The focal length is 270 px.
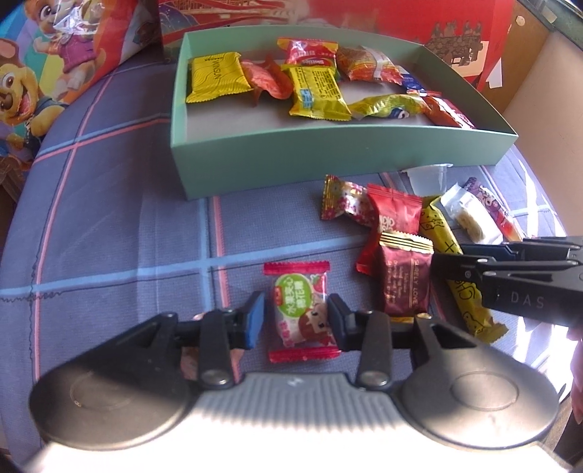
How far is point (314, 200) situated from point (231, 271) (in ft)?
0.280

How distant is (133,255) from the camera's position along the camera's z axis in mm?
170

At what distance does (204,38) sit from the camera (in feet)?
0.875

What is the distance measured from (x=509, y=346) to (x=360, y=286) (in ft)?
0.511

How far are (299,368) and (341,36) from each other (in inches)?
16.03

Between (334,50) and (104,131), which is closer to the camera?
(104,131)

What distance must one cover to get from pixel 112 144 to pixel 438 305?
33.1cm

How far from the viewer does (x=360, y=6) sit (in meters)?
0.282

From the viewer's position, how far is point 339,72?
0.318 meters

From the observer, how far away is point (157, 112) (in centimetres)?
24.7

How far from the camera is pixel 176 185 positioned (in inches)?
8.01

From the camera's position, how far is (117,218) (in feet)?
0.599

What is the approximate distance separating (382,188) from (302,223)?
2.64 inches

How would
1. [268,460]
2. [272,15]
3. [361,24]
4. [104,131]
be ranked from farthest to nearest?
1. [361,24]
2. [272,15]
3. [104,131]
4. [268,460]

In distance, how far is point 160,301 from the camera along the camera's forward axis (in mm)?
159

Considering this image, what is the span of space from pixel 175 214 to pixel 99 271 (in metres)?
0.075

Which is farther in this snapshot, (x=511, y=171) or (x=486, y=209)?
(x=511, y=171)

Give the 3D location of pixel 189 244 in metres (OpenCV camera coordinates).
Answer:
(-0.073, 0.008, 0.181)

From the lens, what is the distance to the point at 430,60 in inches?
13.26

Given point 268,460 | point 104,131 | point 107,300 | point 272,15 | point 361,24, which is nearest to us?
point 268,460

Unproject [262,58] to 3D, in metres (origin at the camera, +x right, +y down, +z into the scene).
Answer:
(-0.043, -0.245, 0.317)

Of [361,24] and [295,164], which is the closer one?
[295,164]

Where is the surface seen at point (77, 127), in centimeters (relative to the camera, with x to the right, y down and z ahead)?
(-26.3, -12.9, 23.1)
